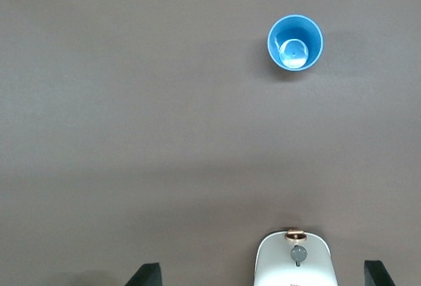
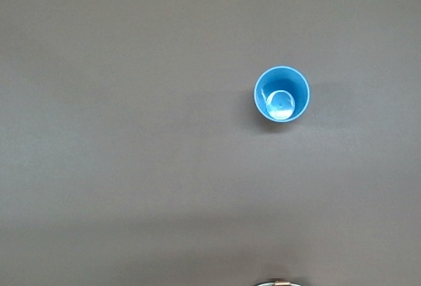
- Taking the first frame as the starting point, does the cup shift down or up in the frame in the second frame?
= down
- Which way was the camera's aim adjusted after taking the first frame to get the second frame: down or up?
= up
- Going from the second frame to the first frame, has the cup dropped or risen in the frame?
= risen
